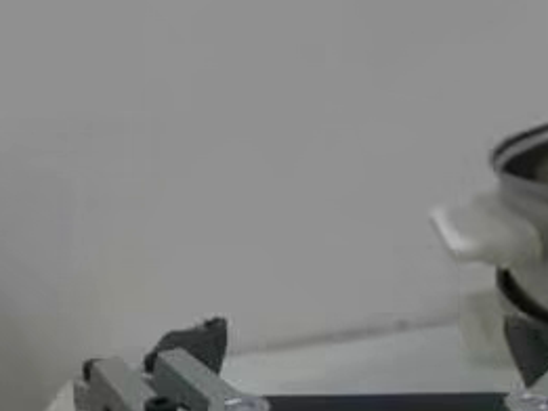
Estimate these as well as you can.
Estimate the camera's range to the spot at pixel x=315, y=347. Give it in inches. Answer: 27.9 inches
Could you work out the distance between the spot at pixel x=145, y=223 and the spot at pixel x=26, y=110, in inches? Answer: 6.4 inches
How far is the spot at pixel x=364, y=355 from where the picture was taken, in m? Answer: 0.674 metres
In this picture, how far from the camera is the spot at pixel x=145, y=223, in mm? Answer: 716 millimetres
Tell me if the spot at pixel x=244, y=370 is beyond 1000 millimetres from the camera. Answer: no
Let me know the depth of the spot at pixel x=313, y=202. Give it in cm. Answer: 69.5 centimetres
